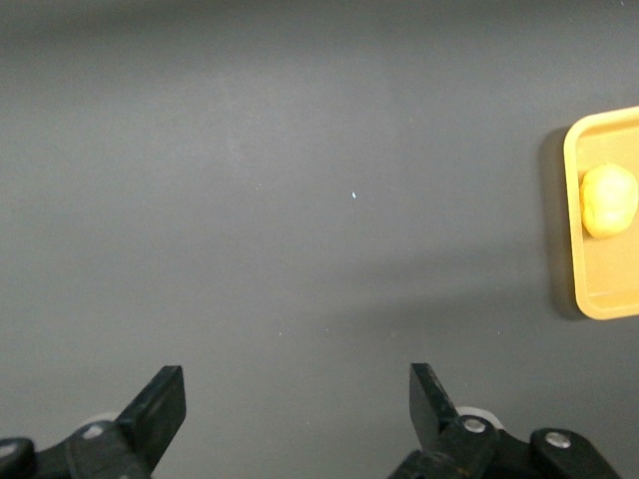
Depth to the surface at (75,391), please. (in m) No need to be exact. The depth is 0.57 m.
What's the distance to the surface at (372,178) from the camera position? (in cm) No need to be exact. Estimated at 51 cm.
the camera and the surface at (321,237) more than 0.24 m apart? Yes.
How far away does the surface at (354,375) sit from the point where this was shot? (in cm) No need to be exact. Around 55 cm.
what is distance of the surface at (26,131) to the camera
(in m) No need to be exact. Maybe 0.51 m.
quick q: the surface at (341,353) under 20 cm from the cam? No.
